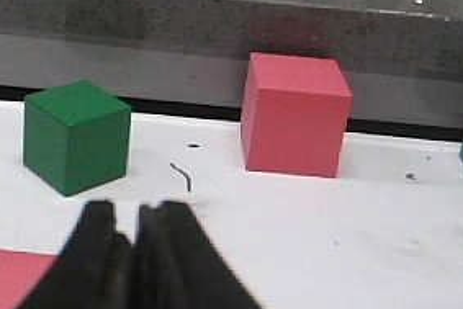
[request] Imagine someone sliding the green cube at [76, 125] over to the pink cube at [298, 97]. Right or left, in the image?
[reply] Right
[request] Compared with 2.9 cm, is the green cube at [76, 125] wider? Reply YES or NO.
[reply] YES
